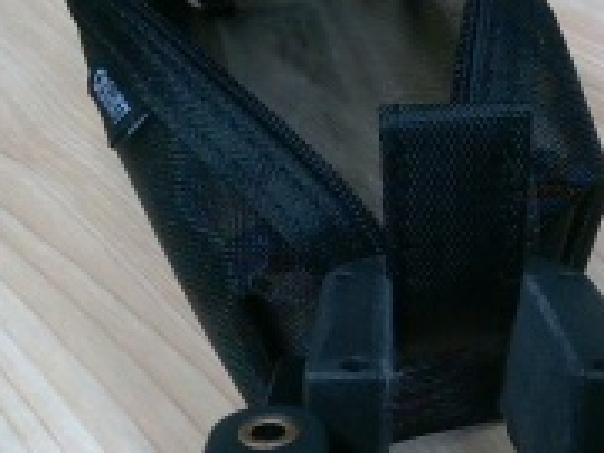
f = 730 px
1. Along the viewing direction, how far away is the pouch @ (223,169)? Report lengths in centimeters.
11.2 cm
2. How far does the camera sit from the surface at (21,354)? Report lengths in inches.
7.0 in
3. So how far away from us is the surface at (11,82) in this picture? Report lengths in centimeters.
26.4 cm
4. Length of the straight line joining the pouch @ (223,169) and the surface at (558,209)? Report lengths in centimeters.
5.2 cm
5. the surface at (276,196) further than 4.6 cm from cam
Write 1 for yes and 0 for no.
1
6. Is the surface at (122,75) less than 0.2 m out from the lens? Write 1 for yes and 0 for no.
1
